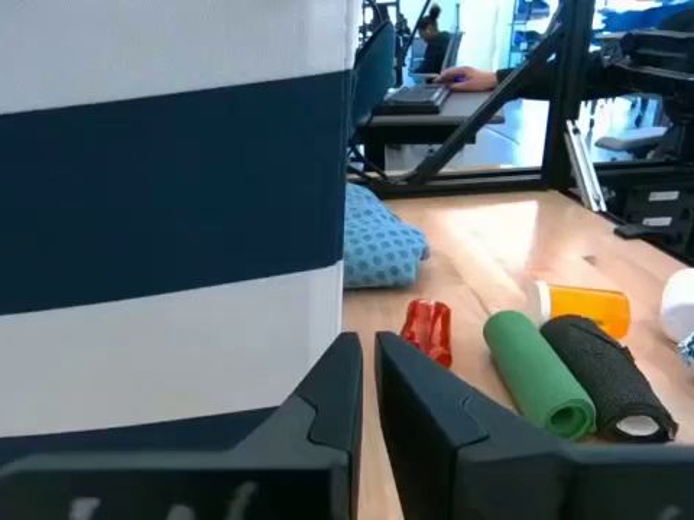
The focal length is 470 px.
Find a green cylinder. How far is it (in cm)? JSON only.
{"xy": [548, 392], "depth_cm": 28.0}
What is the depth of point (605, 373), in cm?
29.3
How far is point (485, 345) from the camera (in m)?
0.39
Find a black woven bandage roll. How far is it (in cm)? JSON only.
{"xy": [635, 418], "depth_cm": 28.2}
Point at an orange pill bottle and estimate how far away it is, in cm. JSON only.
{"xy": [554, 301], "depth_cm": 36.9}
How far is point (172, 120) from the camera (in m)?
0.14
